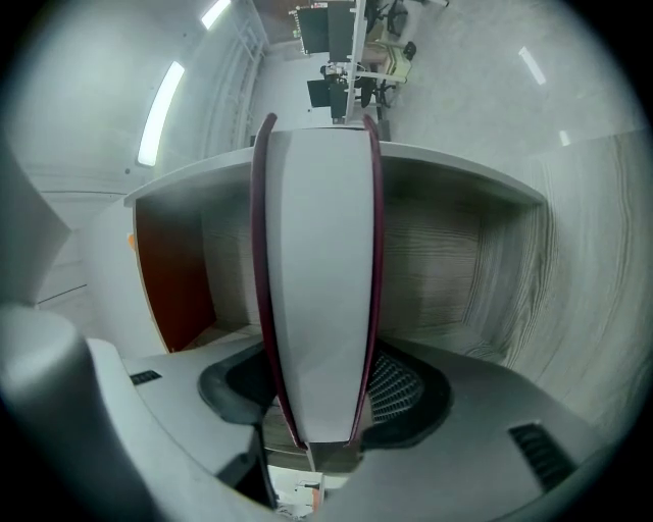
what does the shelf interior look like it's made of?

Grey wood-grain board

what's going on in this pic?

A gripper with black fingertips is holding a thick white object with dark red sides in front of an open two-compartment shelf.

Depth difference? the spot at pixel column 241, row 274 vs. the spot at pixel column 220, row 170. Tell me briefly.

by 146 millimetres

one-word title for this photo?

Gripper

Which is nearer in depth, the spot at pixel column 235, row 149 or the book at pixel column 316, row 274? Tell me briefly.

The book at pixel column 316, row 274, I think.

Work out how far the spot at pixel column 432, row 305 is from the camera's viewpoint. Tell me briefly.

It's about 264 millimetres away.

